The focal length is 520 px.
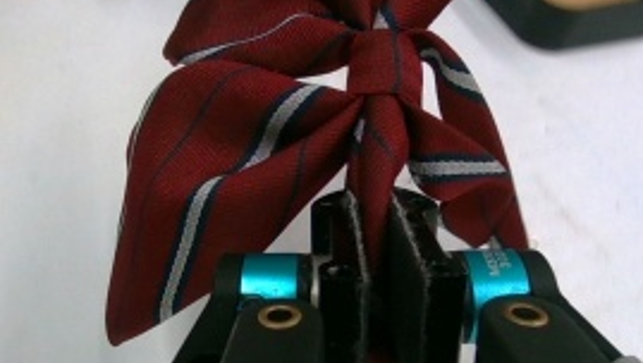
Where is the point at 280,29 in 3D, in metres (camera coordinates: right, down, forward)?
(-0.009, -0.032, 0.113)

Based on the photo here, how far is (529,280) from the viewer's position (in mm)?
83

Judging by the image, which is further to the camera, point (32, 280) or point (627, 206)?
point (627, 206)

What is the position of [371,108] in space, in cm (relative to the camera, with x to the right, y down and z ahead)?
(0.9, -1.4, 9.9)

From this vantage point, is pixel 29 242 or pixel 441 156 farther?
pixel 29 242

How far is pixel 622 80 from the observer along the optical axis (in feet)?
0.97

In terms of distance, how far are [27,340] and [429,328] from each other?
0.16m

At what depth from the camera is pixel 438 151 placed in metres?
0.10

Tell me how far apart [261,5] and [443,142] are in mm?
50

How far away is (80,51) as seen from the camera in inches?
10.87

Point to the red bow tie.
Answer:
(323, 106)

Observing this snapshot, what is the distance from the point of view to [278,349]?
0.06 metres

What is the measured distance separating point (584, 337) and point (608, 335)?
15.2cm

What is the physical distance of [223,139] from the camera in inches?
4.44

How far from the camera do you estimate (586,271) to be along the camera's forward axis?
0.21 m

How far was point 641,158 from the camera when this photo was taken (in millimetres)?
257

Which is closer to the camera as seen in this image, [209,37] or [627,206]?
[209,37]

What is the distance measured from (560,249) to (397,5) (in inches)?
6.04
